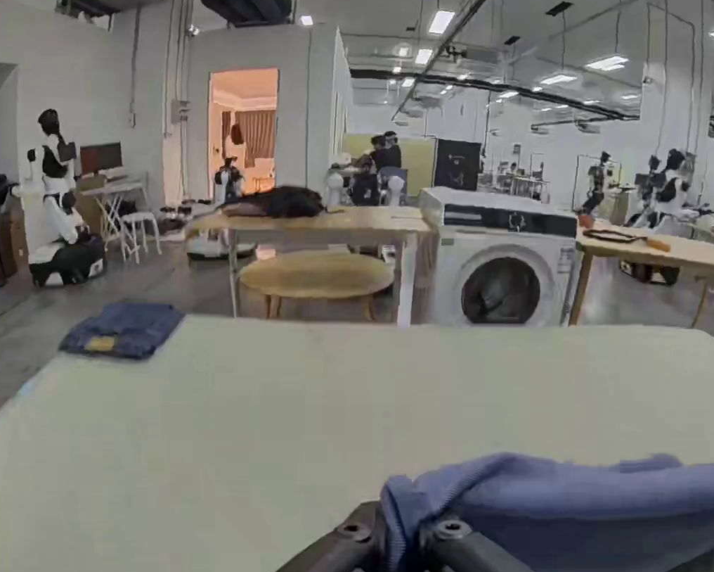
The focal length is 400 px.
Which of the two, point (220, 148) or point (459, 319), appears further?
point (220, 148)

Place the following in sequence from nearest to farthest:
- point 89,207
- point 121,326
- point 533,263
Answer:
point 121,326, point 533,263, point 89,207

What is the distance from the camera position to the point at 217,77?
19.129ft

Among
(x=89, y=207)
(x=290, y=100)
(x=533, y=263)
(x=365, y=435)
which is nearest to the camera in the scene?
(x=365, y=435)

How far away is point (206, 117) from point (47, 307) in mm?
4321

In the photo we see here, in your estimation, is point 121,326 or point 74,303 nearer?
point 121,326

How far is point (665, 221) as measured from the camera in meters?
3.558

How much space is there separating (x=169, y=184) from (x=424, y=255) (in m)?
5.237

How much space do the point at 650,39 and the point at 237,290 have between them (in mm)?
7640

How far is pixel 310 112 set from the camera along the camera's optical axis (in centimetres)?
590.7

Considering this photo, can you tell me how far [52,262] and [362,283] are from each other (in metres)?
2.837

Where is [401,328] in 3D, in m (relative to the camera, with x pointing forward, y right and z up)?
(1.034, 0.116, -0.110)

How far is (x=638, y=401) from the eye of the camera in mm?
682

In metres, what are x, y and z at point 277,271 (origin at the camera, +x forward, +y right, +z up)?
(1.963, -0.391, 0.076)

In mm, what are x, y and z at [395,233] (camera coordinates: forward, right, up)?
(1527, 145, 201)

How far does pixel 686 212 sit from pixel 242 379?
186.85 inches

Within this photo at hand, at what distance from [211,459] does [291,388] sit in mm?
225

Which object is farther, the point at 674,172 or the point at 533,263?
the point at 674,172

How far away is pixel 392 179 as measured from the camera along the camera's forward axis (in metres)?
2.894

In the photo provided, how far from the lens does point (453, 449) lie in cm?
57.2

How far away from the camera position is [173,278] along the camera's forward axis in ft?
10.567

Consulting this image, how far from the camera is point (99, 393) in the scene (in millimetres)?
663

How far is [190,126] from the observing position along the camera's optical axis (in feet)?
19.198
